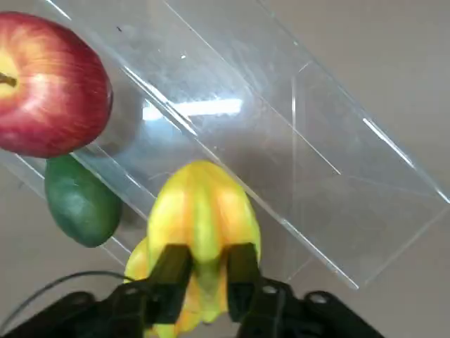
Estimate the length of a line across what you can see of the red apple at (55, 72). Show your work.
Real size ≈ 7.1 cm
Edges: (55, 23), (55, 155)
Apparent size = 155 - 23 = 132 px
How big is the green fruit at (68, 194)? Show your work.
Real size ≈ 7.7 cm
Edges: (45, 172), (112, 234)
Apparent size = √((112 - 45)² + (234 - 172)²) = 91 px
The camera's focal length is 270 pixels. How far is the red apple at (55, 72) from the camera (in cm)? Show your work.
Distance from the camera = focal length × real size / apparent size = 270 × 7.1 / 132 = 14.5 cm
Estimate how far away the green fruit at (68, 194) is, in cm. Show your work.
Distance from the camera = focal length × real size / apparent size = 270 × 7.7 / 91 = 22.8 cm
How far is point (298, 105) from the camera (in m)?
0.291
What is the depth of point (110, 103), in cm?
17.6
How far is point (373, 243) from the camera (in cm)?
31.3
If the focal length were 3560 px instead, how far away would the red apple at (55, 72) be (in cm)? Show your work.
Distance from the camera = focal length × real size / apparent size = 3560 × 7.1 / 132 = 191.5 cm
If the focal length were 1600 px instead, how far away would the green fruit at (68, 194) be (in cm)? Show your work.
Distance from the camera = focal length × real size / apparent size = 1600 × 7.7 / 91 = 135.4 cm
